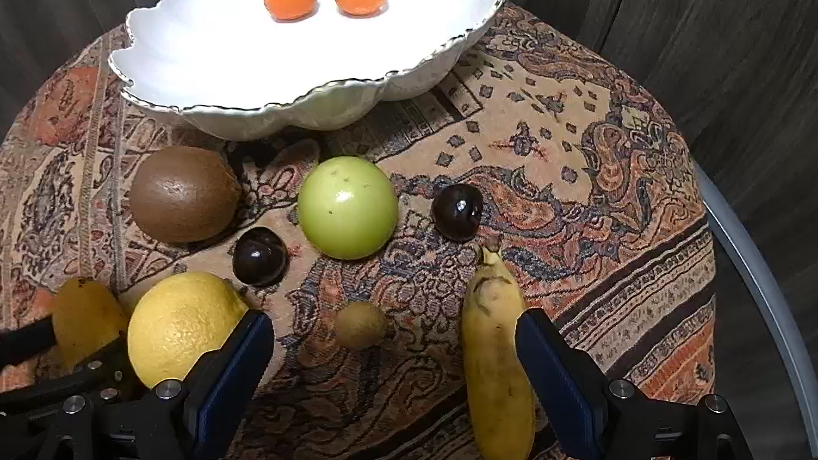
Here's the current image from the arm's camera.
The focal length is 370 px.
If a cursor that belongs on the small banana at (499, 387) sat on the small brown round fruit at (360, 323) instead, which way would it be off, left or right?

left

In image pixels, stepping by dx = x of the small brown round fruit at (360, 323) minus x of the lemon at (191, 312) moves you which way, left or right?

right

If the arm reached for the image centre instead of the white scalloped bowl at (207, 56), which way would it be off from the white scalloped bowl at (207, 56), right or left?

right

